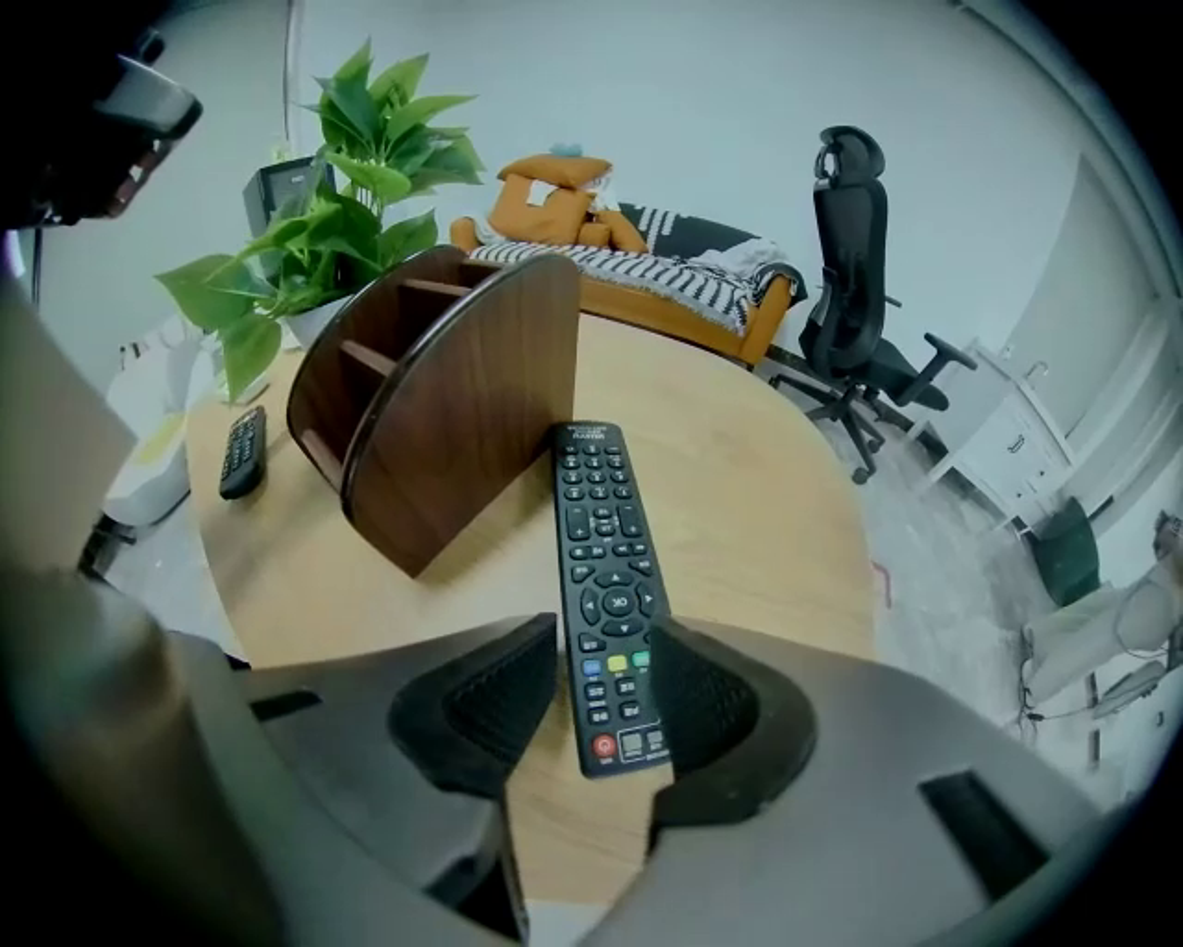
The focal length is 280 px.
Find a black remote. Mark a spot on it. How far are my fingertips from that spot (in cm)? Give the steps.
Where the fingertips would meet: pixel (576, 607), depth ~ 10.7 cm
Black remote: pixel (614, 590), depth ~ 12.2 cm
Ahead = object depth - fingertip depth = 12.2 - 10.7 = 1.5 cm
Right of the fingertips ~ 1.7 cm
Down from the fingertips ~ -0.1 cm
Straight-line distance = sqrt(ahead**2 + right**2 + down**2) = sqrt(1.5**2 + 1.7**2 + (-0.1)**2) = 2.3 cm
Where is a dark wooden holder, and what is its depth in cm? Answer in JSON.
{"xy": [433, 389], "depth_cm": 9.4}
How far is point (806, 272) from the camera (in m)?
1.093
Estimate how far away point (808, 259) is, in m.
1.043
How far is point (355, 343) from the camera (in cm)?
12.0
